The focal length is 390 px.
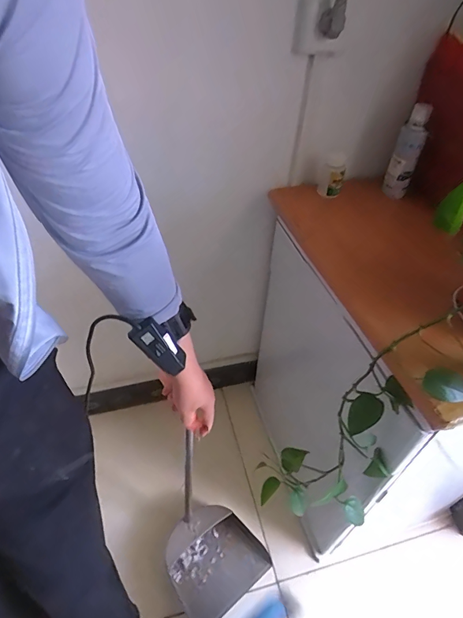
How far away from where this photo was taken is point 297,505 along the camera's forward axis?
0.78 metres

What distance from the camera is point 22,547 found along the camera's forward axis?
0.49 meters

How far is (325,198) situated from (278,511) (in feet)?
2.89

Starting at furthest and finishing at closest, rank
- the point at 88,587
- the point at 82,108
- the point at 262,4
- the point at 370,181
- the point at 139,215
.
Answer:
1. the point at 370,181
2. the point at 262,4
3. the point at 88,587
4. the point at 139,215
5. the point at 82,108

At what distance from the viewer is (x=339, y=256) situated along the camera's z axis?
2.335ft

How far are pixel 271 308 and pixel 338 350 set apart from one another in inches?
9.18

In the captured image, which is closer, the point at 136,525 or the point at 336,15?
the point at 336,15

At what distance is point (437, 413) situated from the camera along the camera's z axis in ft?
1.60

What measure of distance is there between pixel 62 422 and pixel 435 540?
1.17m

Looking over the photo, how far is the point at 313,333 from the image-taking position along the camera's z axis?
35.89 inches

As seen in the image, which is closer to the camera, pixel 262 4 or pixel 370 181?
pixel 262 4

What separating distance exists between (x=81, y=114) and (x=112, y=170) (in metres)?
0.05

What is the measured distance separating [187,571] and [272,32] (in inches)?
48.82

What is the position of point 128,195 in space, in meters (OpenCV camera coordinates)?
(-0.091, -0.101, 0.342)

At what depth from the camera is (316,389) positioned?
3.290 feet

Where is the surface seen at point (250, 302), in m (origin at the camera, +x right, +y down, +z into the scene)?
(0.050, -0.016, 1.000)

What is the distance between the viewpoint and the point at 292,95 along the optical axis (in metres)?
0.75

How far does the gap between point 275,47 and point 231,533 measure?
117.3 centimetres

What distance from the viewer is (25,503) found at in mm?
464

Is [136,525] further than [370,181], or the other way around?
[136,525]

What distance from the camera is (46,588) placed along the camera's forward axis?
21.56 inches

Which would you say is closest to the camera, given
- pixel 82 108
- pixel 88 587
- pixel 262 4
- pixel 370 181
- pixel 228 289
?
pixel 82 108

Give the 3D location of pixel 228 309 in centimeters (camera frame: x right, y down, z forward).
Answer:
(-0.7, 0.2, 103.1)
